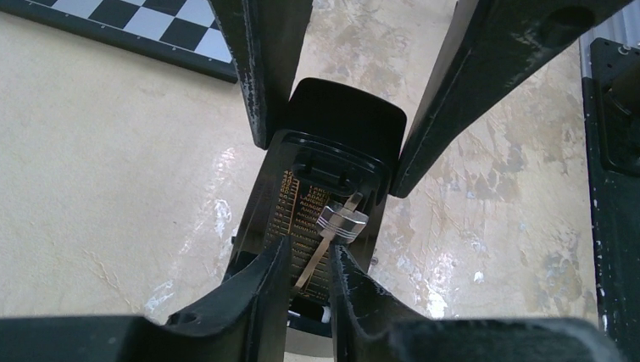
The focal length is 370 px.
the point at <616, 164>/the point at <352, 101> farther from lens:
the point at <616, 164>
the point at <589, 106> distance to camera:
40.9 centimetres
camera range to the point at <588, 97>:
41.6 centimetres
camera-to-point at <431, 182> distance:
33.9 centimetres
estimated depth of the point at <425, 22>:
44.1 centimetres
camera range to the point at <322, 155>:
11.0 centimetres
3D distance between the point at <616, 164> and the point at <322, 155>:
39.6 centimetres
